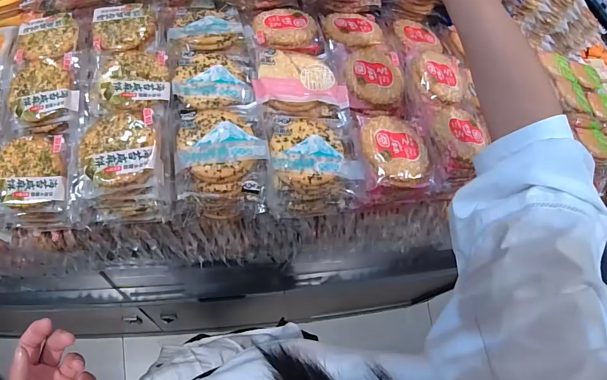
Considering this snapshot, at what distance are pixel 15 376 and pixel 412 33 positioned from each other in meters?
0.581

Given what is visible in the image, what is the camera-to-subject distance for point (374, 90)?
0.416m

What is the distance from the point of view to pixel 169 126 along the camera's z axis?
1.151 ft

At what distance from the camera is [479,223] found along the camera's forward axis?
0.969 feet

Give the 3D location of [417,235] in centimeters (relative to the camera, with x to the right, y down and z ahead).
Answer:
(17.0, 6.4, 56.5)

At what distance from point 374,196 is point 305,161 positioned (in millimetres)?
87

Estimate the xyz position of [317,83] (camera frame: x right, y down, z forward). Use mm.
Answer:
(17, -109, 396)

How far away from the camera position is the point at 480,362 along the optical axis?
0.658 feet

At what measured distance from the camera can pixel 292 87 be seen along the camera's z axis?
0.388 metres

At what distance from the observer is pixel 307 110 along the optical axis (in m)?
0.403

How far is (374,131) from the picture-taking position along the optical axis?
1.229 feet

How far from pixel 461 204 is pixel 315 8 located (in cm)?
29.2

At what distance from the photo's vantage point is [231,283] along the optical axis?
737mm

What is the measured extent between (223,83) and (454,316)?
0.295 m

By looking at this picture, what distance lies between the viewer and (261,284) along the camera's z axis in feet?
2.577

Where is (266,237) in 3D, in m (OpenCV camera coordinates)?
(-0.047, 0.061, 0.499)

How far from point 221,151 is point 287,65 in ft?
0.416
